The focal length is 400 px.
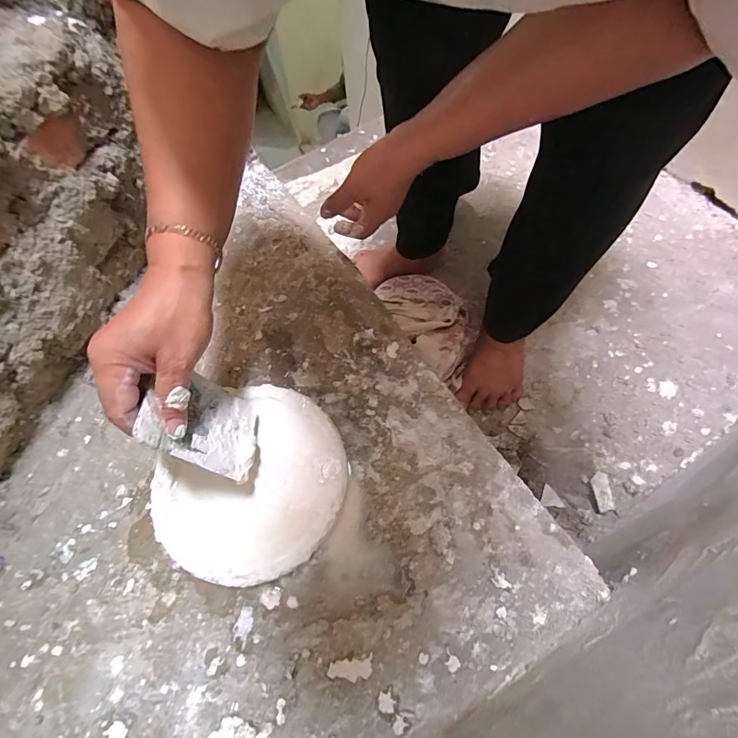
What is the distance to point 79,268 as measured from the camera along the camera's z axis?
0.39m

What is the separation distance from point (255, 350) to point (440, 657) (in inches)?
13.27

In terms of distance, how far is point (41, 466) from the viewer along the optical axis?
0.38 metres

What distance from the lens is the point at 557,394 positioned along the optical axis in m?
0.65

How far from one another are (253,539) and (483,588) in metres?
0.20

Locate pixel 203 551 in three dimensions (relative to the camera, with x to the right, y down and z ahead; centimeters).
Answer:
(-14.5, 15.9, 34.5)

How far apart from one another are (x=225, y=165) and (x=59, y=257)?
0.622 feet

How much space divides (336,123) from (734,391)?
2238 millimetres

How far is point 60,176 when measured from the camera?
357 millimetres

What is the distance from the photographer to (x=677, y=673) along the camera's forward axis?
178mm

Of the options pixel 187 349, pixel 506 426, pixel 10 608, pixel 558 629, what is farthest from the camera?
pixel 506 426

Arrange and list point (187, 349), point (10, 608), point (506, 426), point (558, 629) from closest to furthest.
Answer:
point (187, 349) → point (558, 629) → point (10, 608) → point (506, 426)

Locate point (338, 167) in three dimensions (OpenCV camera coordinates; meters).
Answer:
(-0.070, -0.458, 0.898)

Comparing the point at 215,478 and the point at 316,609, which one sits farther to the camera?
the point at 215,478

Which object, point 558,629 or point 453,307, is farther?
point 453,307

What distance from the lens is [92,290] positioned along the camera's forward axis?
1.327ft

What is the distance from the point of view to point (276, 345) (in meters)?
0.45

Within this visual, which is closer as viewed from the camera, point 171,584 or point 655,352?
point 171,584

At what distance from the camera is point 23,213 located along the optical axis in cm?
33.4

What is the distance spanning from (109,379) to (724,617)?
374 mm

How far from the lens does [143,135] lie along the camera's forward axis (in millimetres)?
276

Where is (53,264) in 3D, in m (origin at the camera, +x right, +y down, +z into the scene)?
(-0.287, -0.095, 0.359)

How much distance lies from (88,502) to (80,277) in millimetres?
219
